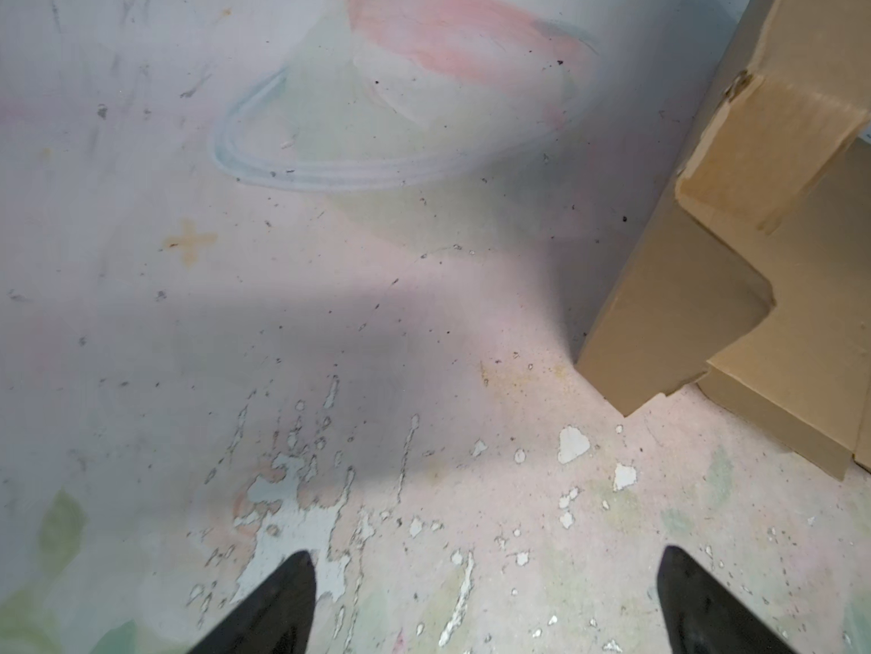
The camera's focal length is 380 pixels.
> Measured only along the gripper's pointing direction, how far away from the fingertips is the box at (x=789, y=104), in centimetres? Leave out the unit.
7
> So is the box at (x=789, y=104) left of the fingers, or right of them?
right
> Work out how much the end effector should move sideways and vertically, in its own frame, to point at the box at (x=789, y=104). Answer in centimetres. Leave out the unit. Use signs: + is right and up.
9, 10
